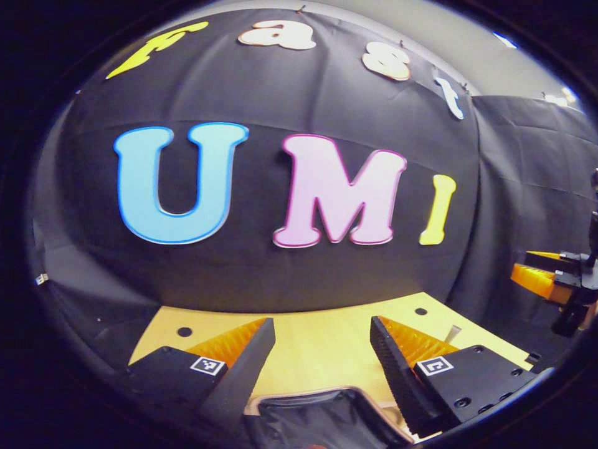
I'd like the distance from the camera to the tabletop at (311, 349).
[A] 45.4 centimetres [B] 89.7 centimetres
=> A
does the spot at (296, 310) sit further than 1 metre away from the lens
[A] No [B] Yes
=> A
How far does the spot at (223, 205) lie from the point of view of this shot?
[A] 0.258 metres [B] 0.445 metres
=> B
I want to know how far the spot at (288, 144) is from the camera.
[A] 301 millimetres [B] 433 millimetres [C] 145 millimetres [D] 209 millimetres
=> B
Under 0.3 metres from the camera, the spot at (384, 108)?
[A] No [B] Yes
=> A
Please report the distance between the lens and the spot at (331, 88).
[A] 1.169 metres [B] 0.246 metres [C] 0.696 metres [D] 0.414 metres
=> D
